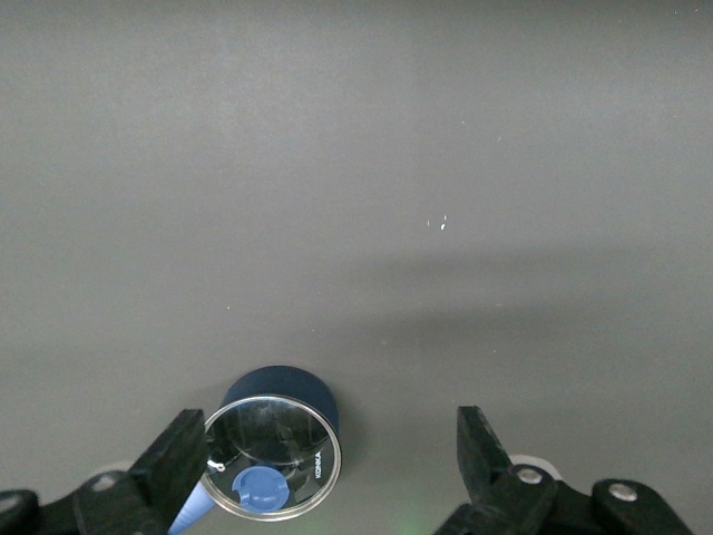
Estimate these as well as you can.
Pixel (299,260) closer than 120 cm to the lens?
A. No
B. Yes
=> B
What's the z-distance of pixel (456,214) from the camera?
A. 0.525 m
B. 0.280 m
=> A
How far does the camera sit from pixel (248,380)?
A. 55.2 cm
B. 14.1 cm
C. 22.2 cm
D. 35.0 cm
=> A
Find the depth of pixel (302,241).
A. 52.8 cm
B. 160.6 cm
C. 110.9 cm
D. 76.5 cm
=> A
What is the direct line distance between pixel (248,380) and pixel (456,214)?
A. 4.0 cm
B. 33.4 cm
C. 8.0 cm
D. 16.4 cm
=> B
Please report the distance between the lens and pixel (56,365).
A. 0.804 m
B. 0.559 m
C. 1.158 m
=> B
